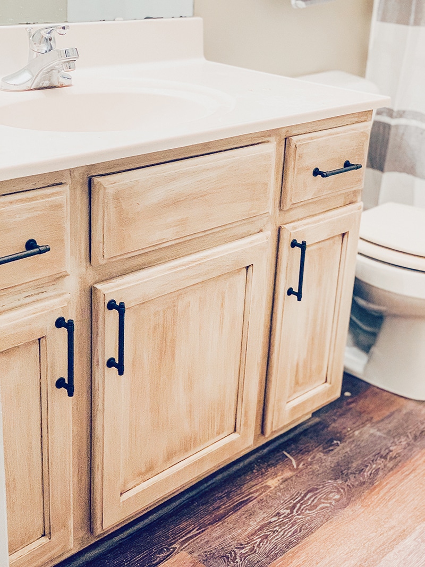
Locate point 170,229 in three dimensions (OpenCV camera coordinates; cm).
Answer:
(-7, -9, 112)

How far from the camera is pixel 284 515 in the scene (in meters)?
1.44

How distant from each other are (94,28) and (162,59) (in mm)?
196

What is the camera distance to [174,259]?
1163mm

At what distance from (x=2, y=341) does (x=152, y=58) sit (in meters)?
0.90

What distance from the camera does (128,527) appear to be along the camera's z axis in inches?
53.8

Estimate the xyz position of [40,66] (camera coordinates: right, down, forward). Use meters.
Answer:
(-0.33, -0.41, 1.29)

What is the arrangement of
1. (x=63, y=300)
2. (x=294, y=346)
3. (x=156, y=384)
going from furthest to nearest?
(x=294, y=346), (x=156, y=384), (x=63, y=300)

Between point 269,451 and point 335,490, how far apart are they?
7.5 inches

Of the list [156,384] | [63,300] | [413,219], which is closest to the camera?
[63,300]

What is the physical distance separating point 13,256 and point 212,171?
39 centimetres

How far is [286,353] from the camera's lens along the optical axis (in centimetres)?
148

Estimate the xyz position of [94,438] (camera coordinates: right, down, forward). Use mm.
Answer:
(-201, 264, 1149)

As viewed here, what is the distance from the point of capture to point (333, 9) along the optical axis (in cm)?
199

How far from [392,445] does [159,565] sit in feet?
2.28

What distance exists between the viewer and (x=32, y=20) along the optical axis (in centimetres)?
137

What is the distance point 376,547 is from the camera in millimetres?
1364

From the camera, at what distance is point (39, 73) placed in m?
1.29

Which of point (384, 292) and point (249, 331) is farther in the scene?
point (384, 292)

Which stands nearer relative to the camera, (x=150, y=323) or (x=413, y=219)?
(x=150, y=323)

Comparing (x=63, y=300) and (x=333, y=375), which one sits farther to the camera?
(x=333, y=375)

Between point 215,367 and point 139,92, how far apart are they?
1.89 ft

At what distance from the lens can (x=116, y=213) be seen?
3.39ft
